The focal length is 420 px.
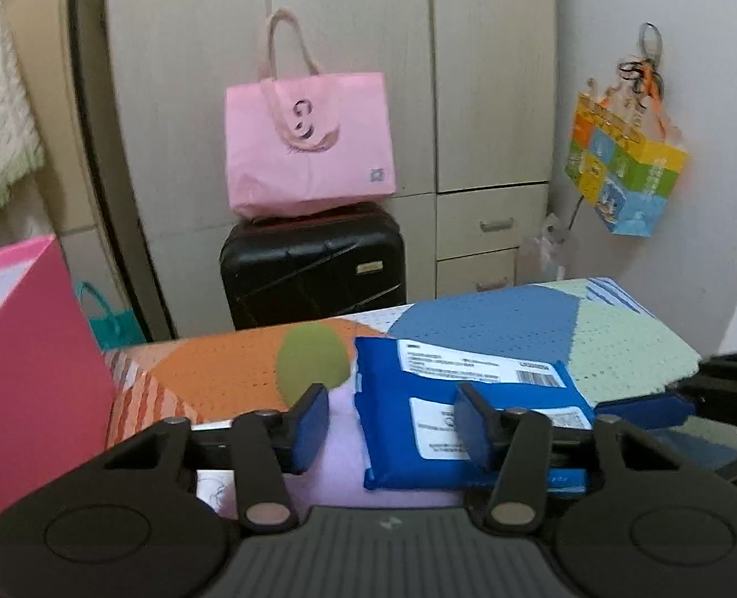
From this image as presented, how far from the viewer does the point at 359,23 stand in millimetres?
739

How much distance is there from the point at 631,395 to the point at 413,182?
32.27 inches

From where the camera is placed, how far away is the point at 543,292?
0.315m

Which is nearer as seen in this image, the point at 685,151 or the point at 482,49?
the point at 685,151

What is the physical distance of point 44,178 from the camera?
80.8 cm

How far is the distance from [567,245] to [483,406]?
1.040 metres

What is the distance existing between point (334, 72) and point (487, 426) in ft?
2.802

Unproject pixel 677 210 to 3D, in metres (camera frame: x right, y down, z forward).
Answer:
(0.575, -0.166, 0.610)

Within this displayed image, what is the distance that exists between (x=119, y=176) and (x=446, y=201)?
34.84 inches

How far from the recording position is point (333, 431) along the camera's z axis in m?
0.161

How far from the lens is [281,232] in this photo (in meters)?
0.766

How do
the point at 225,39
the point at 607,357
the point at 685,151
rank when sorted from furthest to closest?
1. the point at 225,39
2. the point at 685,151
3. the point at 607,357

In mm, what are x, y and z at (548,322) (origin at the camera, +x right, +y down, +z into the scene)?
(129, 17, 281)

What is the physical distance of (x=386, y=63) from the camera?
79.8 centimetres

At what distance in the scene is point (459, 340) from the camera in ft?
0.884

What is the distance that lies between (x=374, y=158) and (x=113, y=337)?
0.695 m

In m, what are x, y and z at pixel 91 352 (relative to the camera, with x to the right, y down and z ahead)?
(-0.168, 0.032, 0.211)

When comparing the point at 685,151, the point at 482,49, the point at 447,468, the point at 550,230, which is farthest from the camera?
the point at 550,230

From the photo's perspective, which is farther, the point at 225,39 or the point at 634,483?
the point at 225,39

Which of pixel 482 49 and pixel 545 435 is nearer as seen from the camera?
pixel 545 435

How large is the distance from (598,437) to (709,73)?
0.758 meters

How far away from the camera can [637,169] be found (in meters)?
0.584

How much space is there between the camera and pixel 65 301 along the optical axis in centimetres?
18.7
